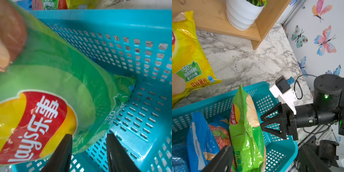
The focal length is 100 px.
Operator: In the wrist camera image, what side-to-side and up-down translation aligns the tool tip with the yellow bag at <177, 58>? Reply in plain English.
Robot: 20.7 centimeters to the left and 4.8 centimeters up in the tool frame.
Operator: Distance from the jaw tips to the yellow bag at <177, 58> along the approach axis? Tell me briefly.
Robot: About 18.4 centimeters.
